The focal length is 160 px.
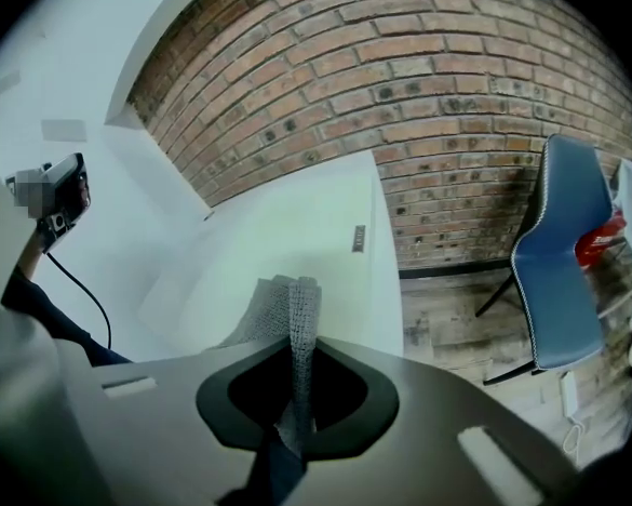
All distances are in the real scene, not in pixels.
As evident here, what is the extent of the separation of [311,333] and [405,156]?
0.581 m

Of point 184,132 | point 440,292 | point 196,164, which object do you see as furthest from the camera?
point 440,292

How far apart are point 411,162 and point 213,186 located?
81.3 centimetres

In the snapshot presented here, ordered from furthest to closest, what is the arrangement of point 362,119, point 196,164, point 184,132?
point 196,164
point 184,132
point 362,119

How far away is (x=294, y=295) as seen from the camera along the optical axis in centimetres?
9.2

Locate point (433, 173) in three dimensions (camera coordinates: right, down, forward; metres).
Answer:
(0.401, -0.269, 0.460)

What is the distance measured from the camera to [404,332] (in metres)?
0.757

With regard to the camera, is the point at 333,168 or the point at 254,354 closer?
the point at 254,354

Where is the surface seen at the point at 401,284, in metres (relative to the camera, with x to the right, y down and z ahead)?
(0.518, 0.190, 0.920)

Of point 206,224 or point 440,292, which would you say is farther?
point 440,292

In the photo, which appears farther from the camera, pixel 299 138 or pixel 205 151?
pixel 205 151

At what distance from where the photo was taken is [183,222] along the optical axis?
2.077 ft

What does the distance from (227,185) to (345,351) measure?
2.565 feet

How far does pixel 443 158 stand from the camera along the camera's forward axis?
413 mm

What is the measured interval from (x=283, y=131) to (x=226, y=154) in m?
0.254

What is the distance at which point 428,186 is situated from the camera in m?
0.502

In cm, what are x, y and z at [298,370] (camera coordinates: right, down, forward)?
(-1.0, 7.2, 8.6)

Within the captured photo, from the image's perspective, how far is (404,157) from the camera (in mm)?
449

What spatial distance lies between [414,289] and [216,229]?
104.3cm

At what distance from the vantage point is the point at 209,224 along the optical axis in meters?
0.603

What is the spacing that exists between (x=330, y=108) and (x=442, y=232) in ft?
2.193

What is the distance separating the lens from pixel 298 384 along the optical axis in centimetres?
8.5

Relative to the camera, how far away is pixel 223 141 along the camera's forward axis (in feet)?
1.587
